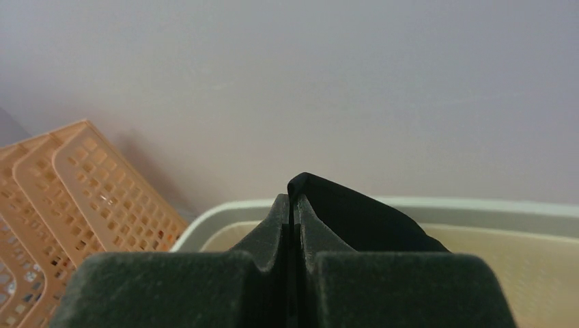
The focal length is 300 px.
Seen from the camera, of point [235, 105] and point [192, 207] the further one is point [192, 207].
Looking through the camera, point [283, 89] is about 29.8 cm away.
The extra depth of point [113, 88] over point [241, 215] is 12.5 cm.
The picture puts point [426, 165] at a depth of 29.4 cm.
